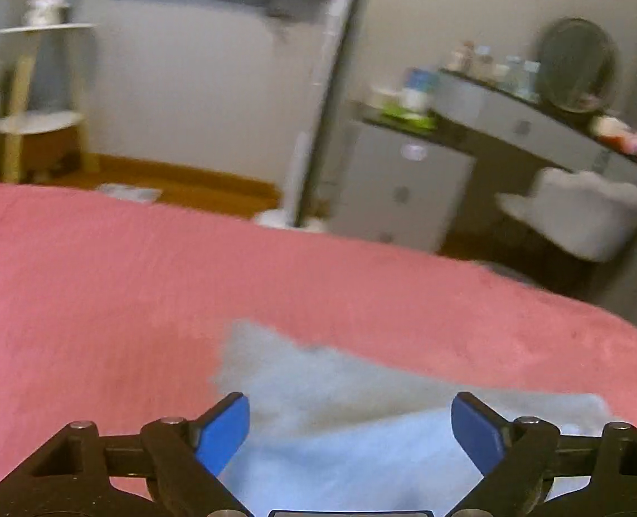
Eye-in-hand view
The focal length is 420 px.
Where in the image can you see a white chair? (x=587, y=208)
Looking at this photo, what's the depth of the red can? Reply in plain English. I don't see the red can anywhere in the frame.
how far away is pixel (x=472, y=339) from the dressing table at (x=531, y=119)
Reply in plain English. Estimated: 1131 mm.
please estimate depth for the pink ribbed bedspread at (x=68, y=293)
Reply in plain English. Looks like 329 mm.
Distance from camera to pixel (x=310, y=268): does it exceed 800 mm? Nope
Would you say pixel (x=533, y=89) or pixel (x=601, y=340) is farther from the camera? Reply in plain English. I'd go with pixel (x=533, y=89).
